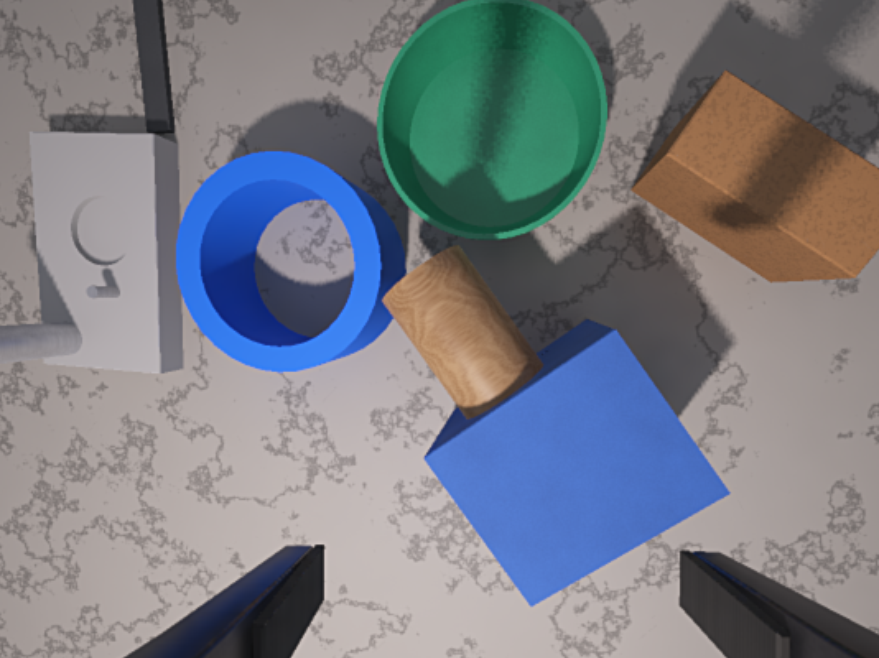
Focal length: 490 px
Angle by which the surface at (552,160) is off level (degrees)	0
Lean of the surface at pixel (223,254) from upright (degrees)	0
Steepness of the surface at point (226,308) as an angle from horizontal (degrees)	89
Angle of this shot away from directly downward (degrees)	11
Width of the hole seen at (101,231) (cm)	4
